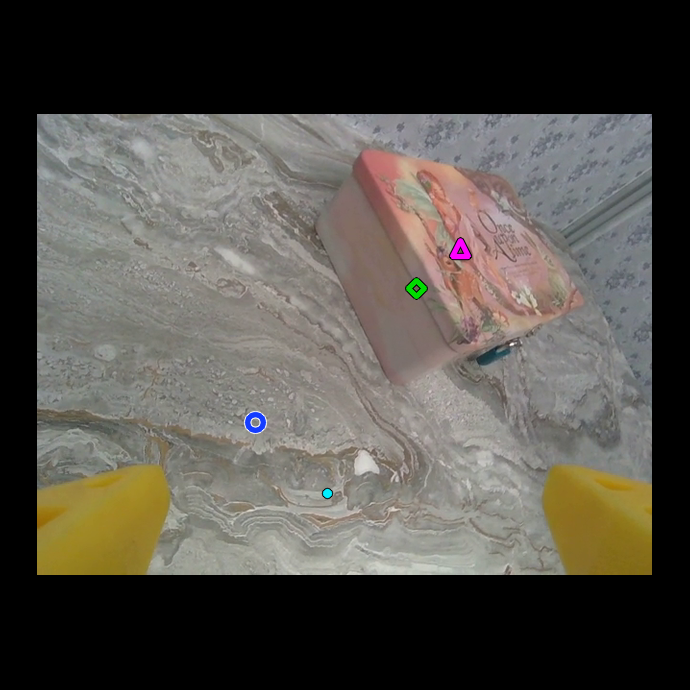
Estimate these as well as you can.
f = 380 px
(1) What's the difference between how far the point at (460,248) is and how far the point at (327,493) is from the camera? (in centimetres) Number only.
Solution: 6.1
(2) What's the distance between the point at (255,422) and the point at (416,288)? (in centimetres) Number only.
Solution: 14.5
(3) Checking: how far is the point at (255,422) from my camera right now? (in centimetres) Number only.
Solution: 23.9
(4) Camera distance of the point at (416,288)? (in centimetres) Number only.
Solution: 27.5
